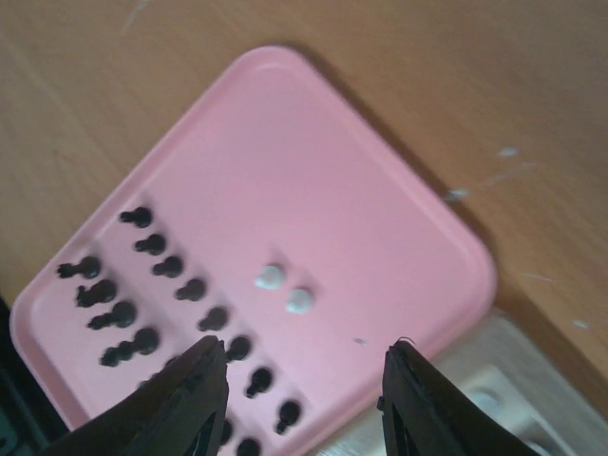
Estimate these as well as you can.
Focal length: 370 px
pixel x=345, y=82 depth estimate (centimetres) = 24.1
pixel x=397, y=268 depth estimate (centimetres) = 23.1
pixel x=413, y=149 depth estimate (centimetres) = 23.1
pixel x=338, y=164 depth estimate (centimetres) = 24.0
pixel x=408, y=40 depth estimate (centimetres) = 23.2
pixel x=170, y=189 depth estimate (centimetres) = 26.8
